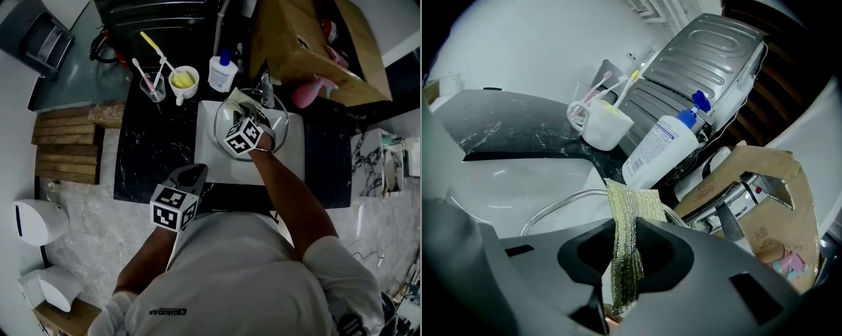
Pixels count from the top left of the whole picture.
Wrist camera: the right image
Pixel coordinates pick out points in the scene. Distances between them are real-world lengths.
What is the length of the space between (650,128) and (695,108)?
400mm

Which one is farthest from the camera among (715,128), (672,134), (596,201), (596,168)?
(715,128)

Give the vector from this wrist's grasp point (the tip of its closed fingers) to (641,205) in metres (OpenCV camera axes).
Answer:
(0.020, -0.006, 0.012)

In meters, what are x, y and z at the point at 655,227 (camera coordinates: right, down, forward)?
(0.021, 0.050, 0.076)

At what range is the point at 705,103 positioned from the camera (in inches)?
4.63

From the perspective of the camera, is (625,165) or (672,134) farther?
(625,165)

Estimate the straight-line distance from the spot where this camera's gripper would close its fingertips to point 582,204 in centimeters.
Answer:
8.0

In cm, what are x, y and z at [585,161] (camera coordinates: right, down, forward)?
(-9.1, -1.3, 19.0)

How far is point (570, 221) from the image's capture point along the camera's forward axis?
0.403 feet

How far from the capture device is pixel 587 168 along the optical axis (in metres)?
0.19

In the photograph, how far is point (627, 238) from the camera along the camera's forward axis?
0.09 metres

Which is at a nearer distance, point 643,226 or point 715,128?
point 643,226

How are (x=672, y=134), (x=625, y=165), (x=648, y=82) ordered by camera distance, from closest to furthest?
(x=672, y=134) → (x=625, y=165) → (x=648, y=82)

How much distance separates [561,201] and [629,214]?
0.350 ft

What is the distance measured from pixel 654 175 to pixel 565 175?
0.16m

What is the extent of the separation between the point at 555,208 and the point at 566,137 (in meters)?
0.14

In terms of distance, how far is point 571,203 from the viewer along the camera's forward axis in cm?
13.9

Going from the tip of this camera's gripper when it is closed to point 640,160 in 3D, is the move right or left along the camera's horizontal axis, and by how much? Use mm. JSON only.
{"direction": "right", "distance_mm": 23}

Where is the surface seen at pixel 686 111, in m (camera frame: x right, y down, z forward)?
(0.090, -0.090, 0.135)

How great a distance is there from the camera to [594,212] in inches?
5.62

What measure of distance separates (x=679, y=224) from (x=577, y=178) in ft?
0.64

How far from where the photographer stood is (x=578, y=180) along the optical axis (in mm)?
173

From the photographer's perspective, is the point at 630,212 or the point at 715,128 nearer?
the point at 630,212

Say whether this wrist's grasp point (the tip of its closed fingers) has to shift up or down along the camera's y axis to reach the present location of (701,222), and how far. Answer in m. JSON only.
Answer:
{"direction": "down", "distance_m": 0.031}

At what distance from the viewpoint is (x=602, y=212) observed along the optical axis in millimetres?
148

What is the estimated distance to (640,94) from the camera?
0.53 m

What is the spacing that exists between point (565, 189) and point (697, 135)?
520 mm
